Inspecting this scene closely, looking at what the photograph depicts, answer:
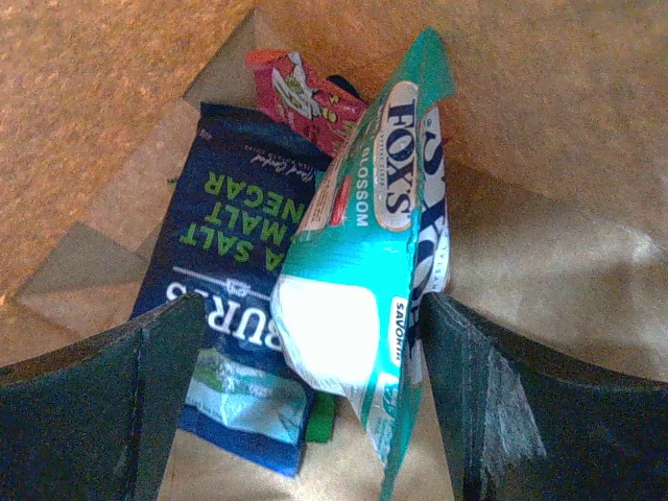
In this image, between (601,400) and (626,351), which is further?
(626,351)

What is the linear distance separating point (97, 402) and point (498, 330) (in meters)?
0.09

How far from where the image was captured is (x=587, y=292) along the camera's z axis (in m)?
0.17

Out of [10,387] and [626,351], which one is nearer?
[10,387]

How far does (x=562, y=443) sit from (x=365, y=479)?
0.14 metres

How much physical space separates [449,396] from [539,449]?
48 mm

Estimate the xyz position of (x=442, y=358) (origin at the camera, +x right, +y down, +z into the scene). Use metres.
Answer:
(0.033, 0.032, 0.126)

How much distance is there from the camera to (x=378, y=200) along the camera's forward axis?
12.1 cm

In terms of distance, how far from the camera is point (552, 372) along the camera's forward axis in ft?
0.24

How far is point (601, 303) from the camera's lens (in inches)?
6.70

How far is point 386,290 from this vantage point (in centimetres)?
11.7

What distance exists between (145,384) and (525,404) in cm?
8.5

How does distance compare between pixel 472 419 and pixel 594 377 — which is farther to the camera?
pixel 472 419

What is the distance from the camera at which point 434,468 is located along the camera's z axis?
17.2cm

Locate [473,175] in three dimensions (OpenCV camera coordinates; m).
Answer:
(0.079, -0.045, 0.234)

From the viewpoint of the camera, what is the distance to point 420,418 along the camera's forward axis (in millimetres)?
186

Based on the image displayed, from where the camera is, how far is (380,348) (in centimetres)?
11.9
